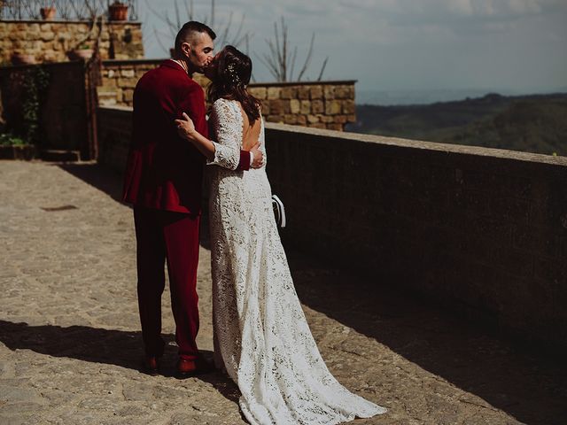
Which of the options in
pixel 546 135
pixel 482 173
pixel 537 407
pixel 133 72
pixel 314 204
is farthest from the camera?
pixel 546 135

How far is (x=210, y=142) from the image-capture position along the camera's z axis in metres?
4.12

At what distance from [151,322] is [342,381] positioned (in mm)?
1153

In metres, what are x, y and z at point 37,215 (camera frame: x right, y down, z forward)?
(-3.03, 0.04, 9.74)

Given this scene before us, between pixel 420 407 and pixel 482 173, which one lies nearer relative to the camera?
pixel 420 407

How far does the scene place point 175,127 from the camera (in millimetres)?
4211

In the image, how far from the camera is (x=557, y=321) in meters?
4.74

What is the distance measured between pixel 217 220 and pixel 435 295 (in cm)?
224

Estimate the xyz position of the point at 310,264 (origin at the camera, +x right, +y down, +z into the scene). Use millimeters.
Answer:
(249, 478, 7289)

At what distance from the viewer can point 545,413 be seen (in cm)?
409

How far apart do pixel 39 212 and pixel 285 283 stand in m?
6.47

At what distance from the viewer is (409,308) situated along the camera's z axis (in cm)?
590

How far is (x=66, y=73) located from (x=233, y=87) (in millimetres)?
12962

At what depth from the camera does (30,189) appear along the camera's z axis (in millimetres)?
11914

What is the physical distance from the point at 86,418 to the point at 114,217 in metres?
6.02

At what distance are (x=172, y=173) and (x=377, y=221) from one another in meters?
2.63

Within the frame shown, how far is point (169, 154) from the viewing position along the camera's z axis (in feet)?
13.9

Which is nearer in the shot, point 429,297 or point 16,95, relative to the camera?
point 429,297

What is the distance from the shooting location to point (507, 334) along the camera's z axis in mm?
5141

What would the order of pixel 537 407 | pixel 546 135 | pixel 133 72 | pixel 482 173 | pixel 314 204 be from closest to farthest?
pixel 537 407, pixel 482 173, pixel 314 204, pixel 133 72, pixel 546 135

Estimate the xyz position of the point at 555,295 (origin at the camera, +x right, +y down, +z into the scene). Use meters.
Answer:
(1.63, 0.50, 4.74)

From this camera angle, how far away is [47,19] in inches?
797

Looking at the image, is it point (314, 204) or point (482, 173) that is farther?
point (314, 204)
